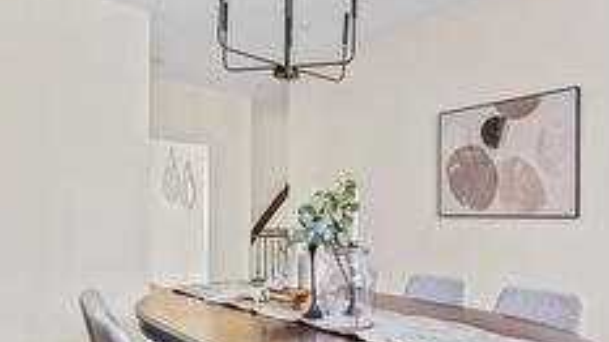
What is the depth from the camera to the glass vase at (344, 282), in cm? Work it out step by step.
Opposite edges: (347, 246), (347, 328)
Physical span parallel to the image plane ≈ 31.4 cm
Span in the image = 328 − 246 = 82 px
Focal length ≈ 540 px
Depth = focal length × physical span ÷ span in the image = 540 × 31.4 ÷ 82 = 206.8 cm
